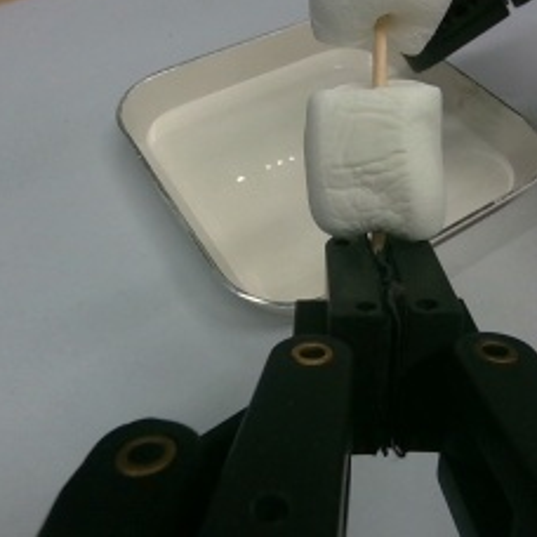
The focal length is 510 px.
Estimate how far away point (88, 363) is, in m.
0.178
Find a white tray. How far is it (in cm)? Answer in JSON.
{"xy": [213, 114], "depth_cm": 25.3}
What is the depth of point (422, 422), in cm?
8.0
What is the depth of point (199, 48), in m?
0.291
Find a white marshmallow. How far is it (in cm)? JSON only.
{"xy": [370, 130], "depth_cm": 9.6}
